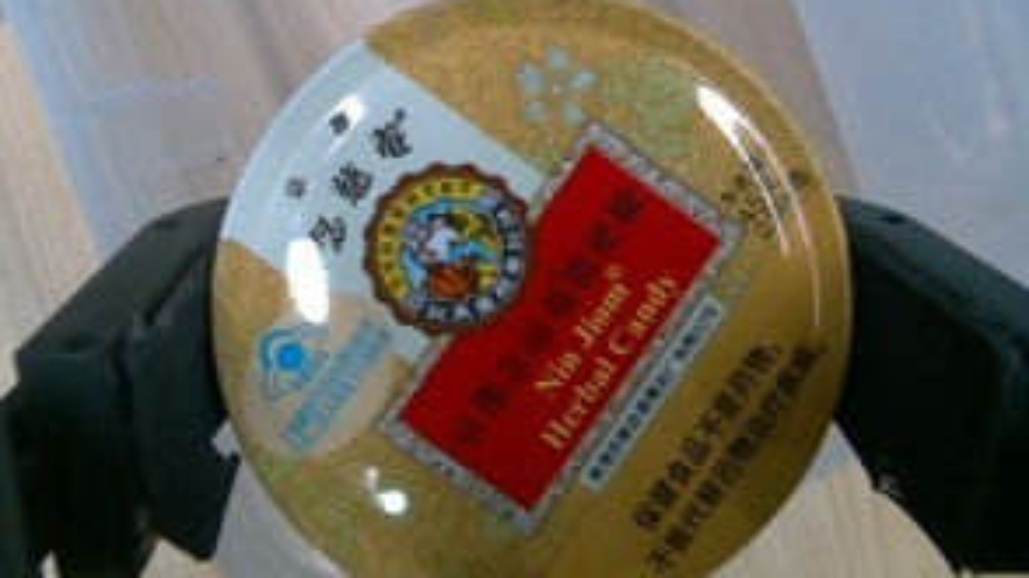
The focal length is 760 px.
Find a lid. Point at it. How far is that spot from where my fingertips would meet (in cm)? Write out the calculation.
Where the fingertips would meet: pixel (513, 230), depth ≈ 11.2 cm
Lid: pixel (530, 274), depth ≈ 7.3 cm
Ahead = object depth - fingertip depth = 7.3 - 11.2 = -3.9 cm
Right of the fingertips ≈ -0.1 cm
Down from the fingertips ≈ 0.2 cm
Straight-line distance = √(ahead² + right² + down²) = √((-3.9)² + (-0.1)² + 0.2²) = 3.9 cm
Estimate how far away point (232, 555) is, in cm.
20.4
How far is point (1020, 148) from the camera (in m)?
0.28
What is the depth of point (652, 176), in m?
0.07
